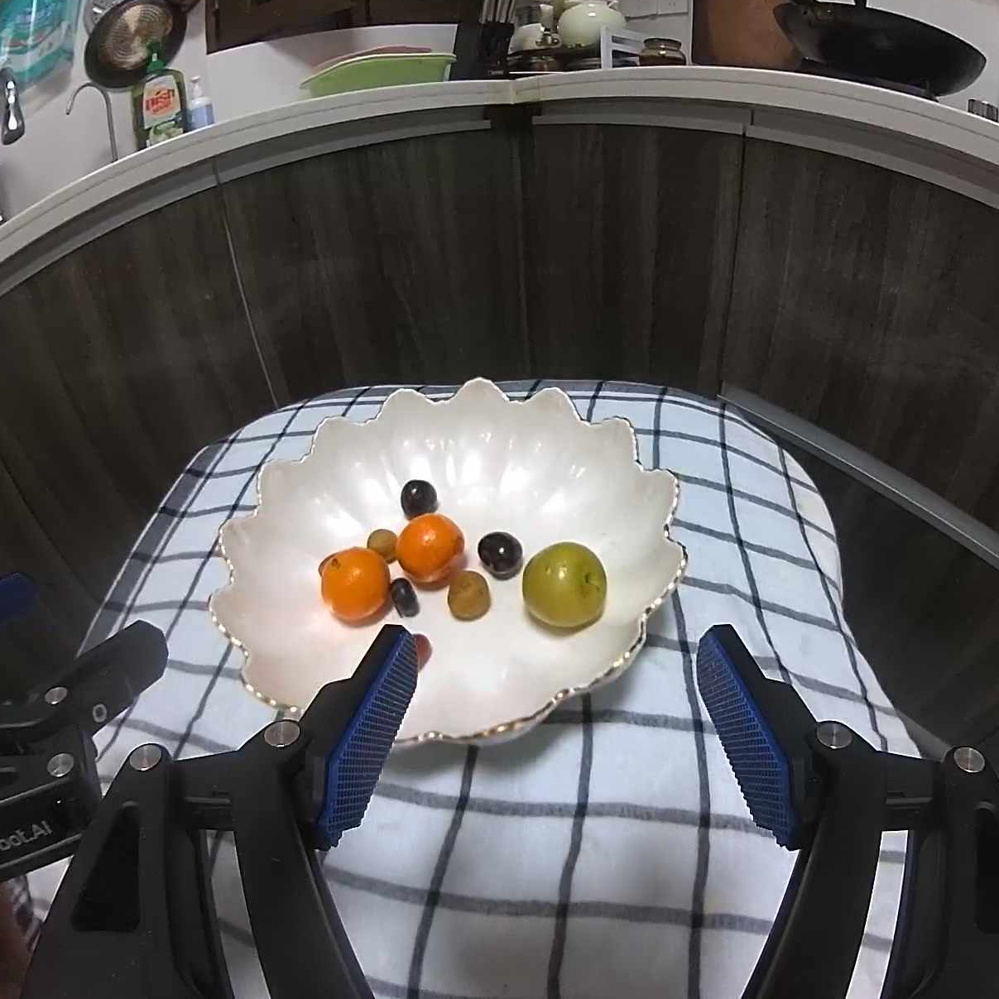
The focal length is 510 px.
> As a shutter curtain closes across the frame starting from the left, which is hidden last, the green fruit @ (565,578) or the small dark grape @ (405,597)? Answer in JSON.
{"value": "the green fruit"}
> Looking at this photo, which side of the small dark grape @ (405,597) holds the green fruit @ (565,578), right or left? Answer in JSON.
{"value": "right"}
